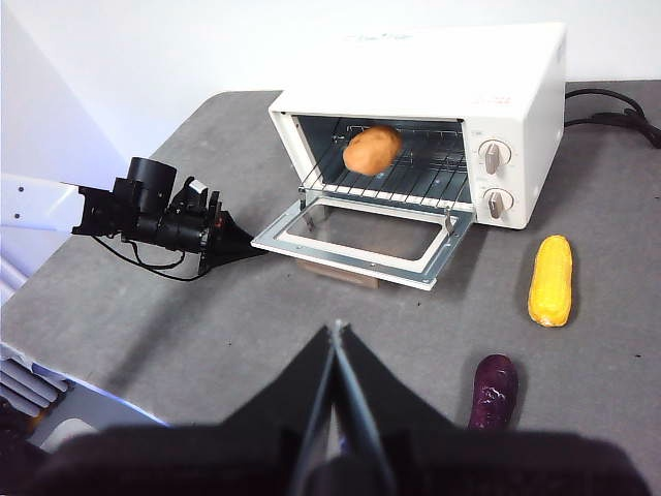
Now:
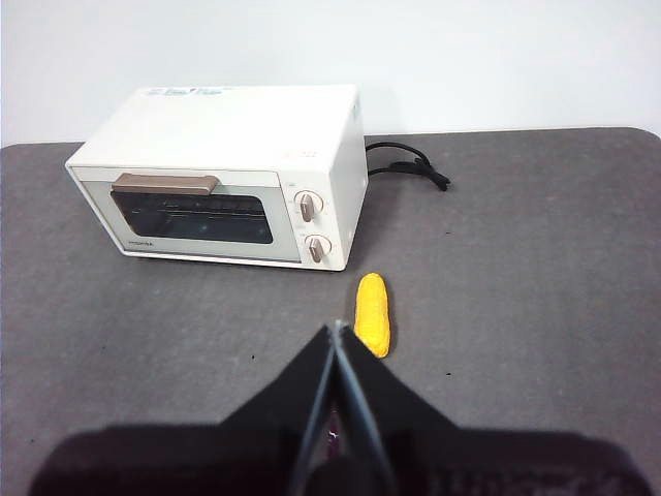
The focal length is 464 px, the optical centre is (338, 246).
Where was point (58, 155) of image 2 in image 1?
[259, 102]
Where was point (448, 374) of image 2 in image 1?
[638, 356]
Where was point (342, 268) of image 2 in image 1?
[522, 226]
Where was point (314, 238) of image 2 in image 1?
[495, 191]
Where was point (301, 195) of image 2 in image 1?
[487, 145]
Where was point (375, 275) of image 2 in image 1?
[560, 238]
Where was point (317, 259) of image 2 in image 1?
[495, 215]
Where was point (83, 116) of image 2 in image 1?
[280, 65]
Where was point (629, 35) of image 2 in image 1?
out of view
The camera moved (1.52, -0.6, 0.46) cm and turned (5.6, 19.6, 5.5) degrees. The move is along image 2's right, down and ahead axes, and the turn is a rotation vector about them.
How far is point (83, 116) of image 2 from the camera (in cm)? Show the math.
Same point in image 1: (280, 65)
Lens distortion: small
Without the rotation = (280, 65) rotated by (-5.6, -19.6, -5.5) degrees = (92, 113)
Disparity in x = 92 − 83 = 9 px, too small to triangulate
Depth ≈ 100.8 cm
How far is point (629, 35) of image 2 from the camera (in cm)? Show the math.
Same point in image 1: out of view, so can't triangulate
Depth ≈ 75.4 cm
